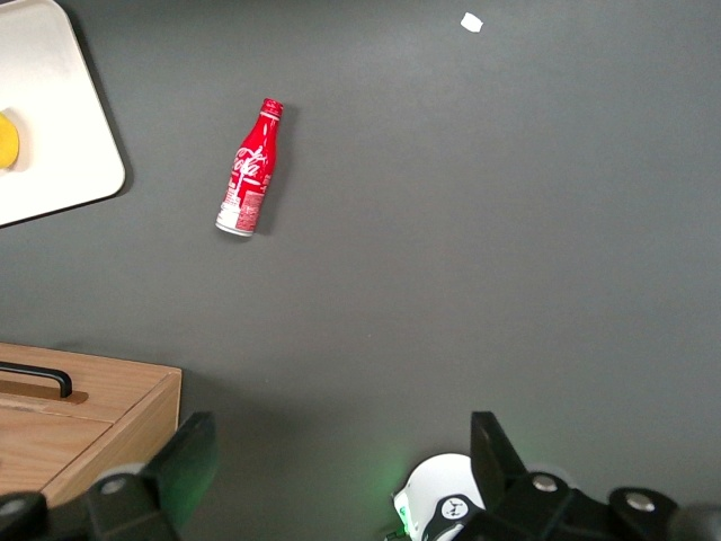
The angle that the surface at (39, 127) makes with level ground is 0 deg.
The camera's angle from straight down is 11 deg.
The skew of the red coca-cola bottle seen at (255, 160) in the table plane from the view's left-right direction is 71 deg.
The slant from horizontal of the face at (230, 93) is 0 deg.
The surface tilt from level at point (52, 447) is 87 deg.
